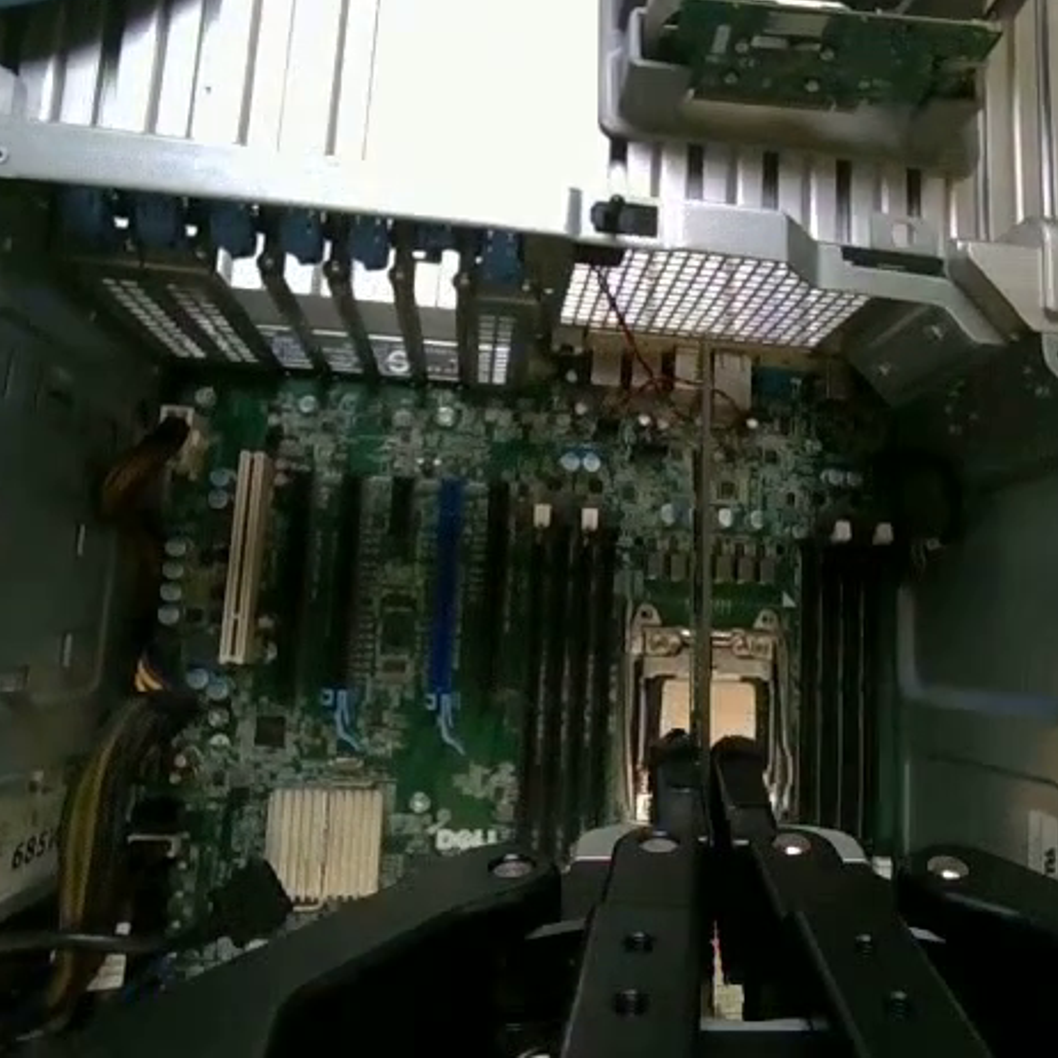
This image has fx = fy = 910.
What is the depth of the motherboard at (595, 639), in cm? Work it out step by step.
True span ≈ 29.6 cm
Opposite edges: (178, 656), (865, 629)
Span in the image = √((865 - 178)² + (656 - 629)²) = 688 px
Depth = focal length · true span / span in the image = 910 · 29.6 / 688 = 39.2 cm
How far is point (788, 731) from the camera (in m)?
0.403
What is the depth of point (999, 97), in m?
0.494
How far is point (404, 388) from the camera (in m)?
0.398
